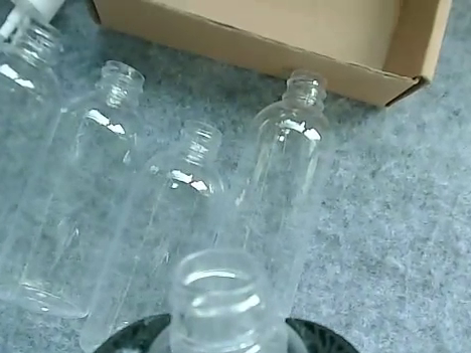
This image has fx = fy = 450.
1. The bottle at <61, 231> width, in metres? Return JSON.
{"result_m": 0.042}
2. I'm curious how long the bottle at <61, 231> is. (Unit: metres) Return JSON.
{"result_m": 0.128}
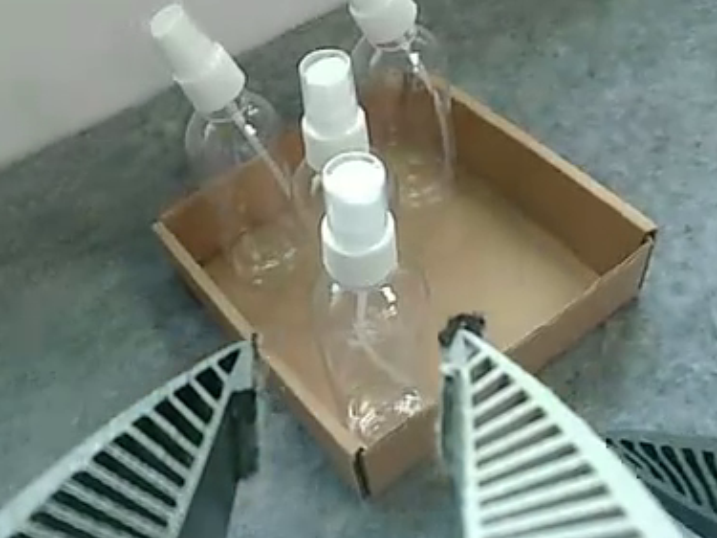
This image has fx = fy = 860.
3. The white cap at <211, 75> width, in metres? Return JSON.
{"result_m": 0.019}
4. I'm curious how long the white cap at <211, 75> is. (Unit: metres) Return JSON.
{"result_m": 0.043}
